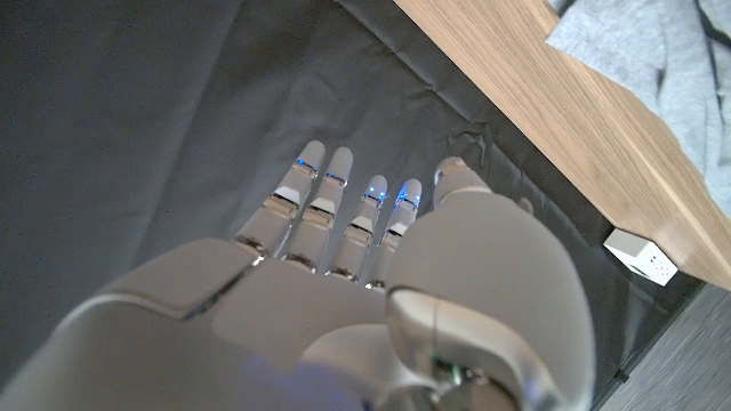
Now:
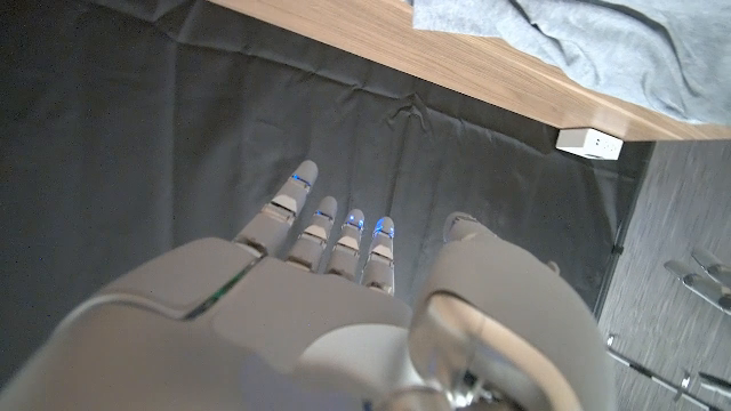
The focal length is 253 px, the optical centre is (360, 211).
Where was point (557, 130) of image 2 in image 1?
[612, 227]
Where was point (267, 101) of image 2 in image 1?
[334, 59]
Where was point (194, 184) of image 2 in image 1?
[223, 112]
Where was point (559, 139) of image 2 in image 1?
[610, 238]
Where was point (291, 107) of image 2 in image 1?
[356, 78]
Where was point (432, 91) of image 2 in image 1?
[505, 129]
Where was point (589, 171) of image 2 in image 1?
[625, 283]
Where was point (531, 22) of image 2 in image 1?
[719, 91]
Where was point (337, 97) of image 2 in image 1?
[407, 89]
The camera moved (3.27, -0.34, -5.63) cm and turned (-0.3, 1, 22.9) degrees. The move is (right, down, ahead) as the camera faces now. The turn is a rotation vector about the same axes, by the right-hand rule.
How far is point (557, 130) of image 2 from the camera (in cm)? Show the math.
In image 1: (612, 227)
Lens distortion: small
Corrected for the turn = (612, 227) rotated by (0.3, -1, -22.9) degrees = (590, 129)
Parallax in x = 590 - 557 = 33 px
Pixels from centre = 590 - 360 = 230 px
Depth = (focal length * move right - pixels from centre * move ahead) / parallax = (253 * 3.27 - 230 * (-5.63)) / 33 = (827.31 - (-1294.9)) / 33 = 2122.21 / 33 = 64.3 cm
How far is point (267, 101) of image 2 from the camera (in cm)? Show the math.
In image 1: (334, 59)
Lens distortion: small, but non-square pixels can throw off triangulation
Depth by eye ≈ 41.0 cm
